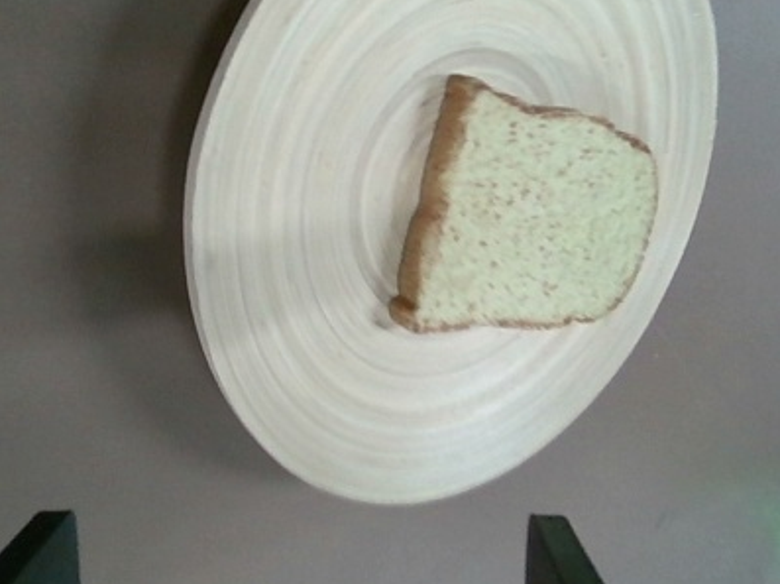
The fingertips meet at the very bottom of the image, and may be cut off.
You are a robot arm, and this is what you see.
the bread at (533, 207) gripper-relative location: 9.9 centimeters to the right; 7.5 centimeters up; 21.5 centimeters forward
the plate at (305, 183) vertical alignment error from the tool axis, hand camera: 8.5 centimeters up
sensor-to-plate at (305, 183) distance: 31.2 centimeters
